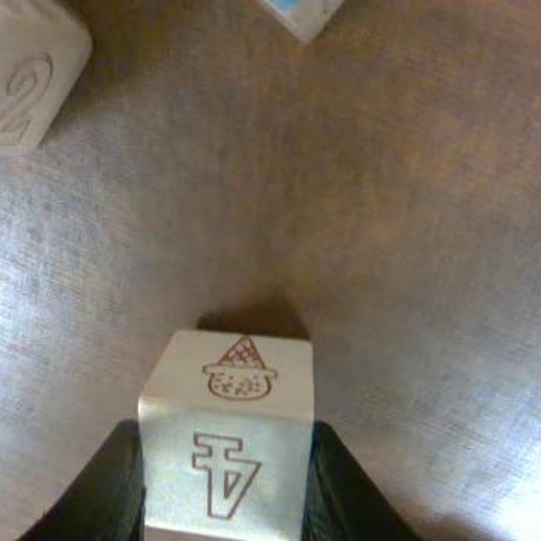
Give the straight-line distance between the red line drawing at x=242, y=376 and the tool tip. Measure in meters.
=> 0.015
